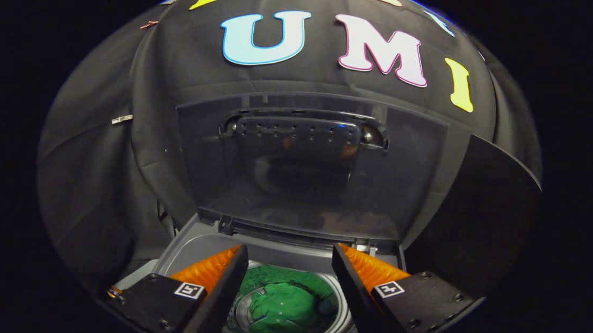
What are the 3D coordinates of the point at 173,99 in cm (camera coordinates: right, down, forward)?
(-47.9, -31.9, 51.3)

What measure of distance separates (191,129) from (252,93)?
0.108 meters

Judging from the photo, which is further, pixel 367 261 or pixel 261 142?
pixel 261 142

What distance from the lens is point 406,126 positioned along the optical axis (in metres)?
0.154

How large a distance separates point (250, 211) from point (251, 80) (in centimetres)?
47.9

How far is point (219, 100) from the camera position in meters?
0.190

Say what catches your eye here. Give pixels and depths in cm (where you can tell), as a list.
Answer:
- dark translucent plastic lid (314, 168): 18.7 cm
- green cloth garment (285, 307)

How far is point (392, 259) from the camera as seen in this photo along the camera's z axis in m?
0.193

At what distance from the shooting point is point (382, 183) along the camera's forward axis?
18.0 cm

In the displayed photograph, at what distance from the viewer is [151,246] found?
67.4 cm

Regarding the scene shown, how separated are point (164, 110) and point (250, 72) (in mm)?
400

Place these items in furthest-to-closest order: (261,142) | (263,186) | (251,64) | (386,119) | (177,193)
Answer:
(177,193), (251,64), (263,186), (261,142), (386,119)

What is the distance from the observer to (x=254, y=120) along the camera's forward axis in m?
0.175

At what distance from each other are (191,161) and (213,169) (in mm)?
45

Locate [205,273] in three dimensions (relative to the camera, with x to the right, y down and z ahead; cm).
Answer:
(-5.9, 7.8, 8.1)

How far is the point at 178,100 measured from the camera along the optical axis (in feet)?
1.697

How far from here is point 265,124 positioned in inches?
6.82

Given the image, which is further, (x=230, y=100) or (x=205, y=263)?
(x=230, y=100)
